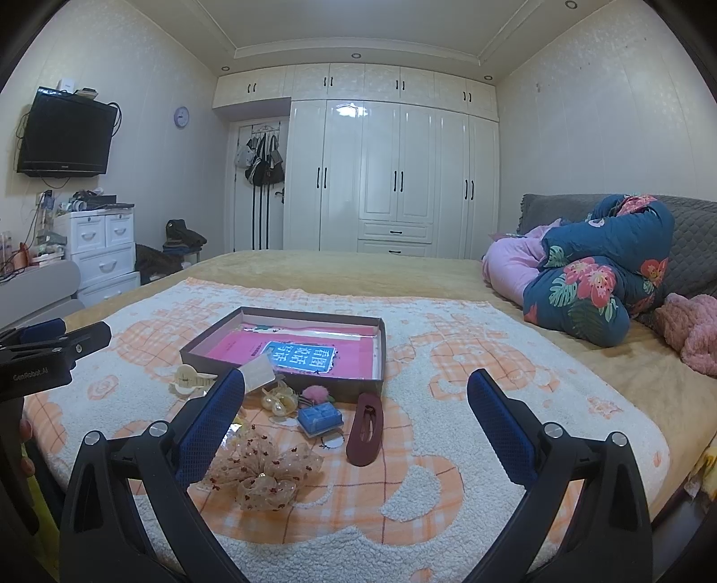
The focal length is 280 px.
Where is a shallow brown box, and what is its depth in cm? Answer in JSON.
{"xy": [287, 314], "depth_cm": 55.5}
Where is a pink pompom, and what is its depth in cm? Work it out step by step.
Position in the image: (316, 394)
Edges: (301, 394), (329, 394)
Size in pixels = 329 - 301 = 28 px
Actual size ≈ 3.3 cm
Distance from the camera = focal length · actual size / size in pixels = 280 · 3.3 / 28 = 33.0 cm
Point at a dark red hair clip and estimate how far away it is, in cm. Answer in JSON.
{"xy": [365, 428], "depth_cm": 26.6}
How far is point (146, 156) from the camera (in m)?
1.596
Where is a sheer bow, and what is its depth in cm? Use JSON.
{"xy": [262, 468], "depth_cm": 19.6}
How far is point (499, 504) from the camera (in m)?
0.165
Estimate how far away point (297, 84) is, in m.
2.346
